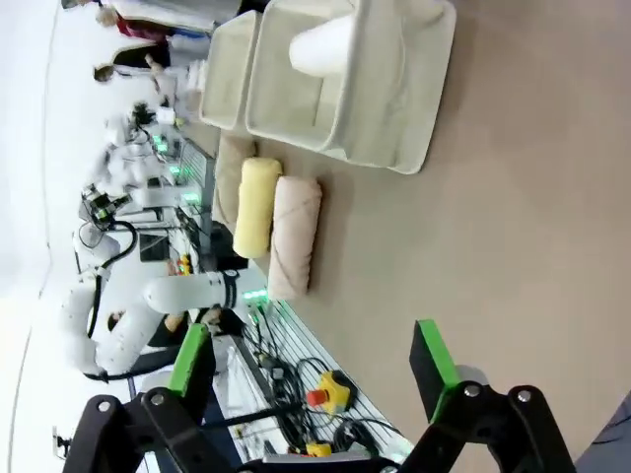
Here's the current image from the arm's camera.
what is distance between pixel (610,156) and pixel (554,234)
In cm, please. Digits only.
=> 8.8
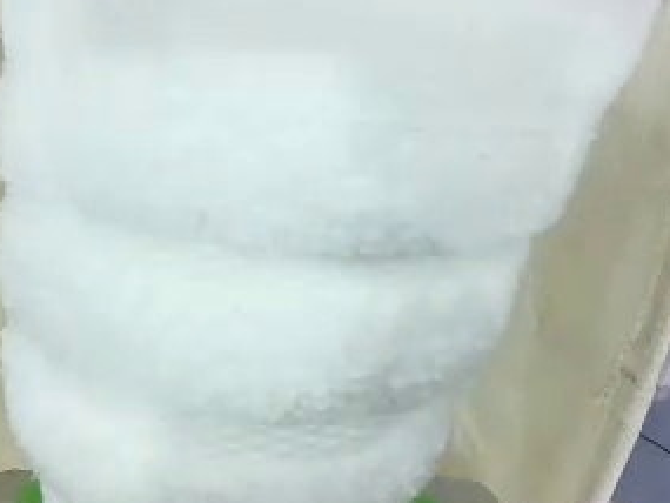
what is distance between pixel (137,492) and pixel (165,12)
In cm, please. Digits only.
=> 5.2
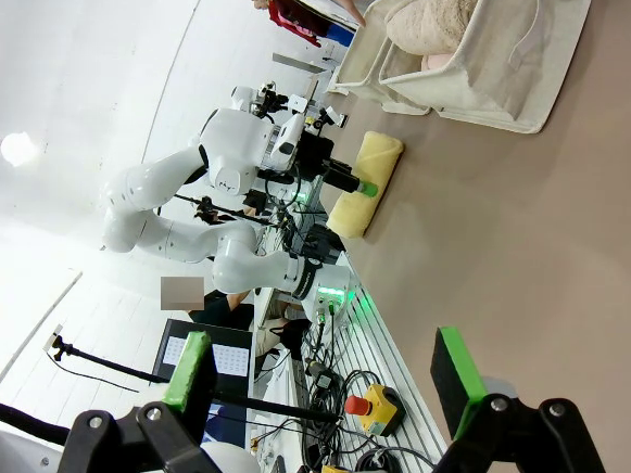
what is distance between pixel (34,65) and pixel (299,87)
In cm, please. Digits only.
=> 341.6
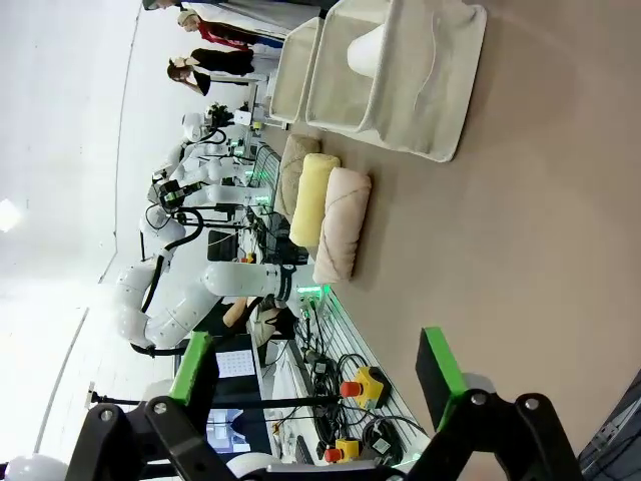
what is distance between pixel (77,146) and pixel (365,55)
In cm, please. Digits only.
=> 462.7
